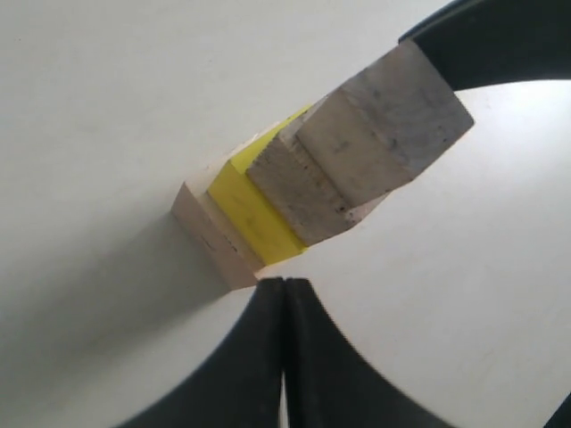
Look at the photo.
> Estimate how far from the lens the spot at pixel (419,261) is.
1) 0.220 m 2) 0.403 m 3) 0.120 m 4) 0.738 m
2
> What distance separates the spot at pixel (53,380) from the camera?
1) 0.589 m 2) 0.287 m
2
> Work out how far the spot at pixel (547,91) is from the camera's viewpoint.
1) 0.521 m 2) 1.816 m 3) 0.973 m 4) 3.391 m
1
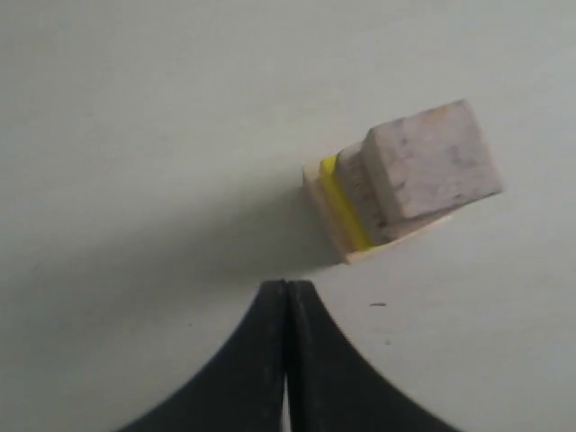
> Estimate how far from the lens the spot at pixel (378,326) is.
1) 0.267 m 2) 0.377 m 3) 0.753 m 4) 0.533 m
2
> What distance separates the spot at pixel (29,79) from the camera?
1) 0.433 m 2) 0.203 m
1
> Work out how far the spot at pixel (423,142) is from the camera's viewpoint.
1) 0.168 m 2) 0.079 m
1
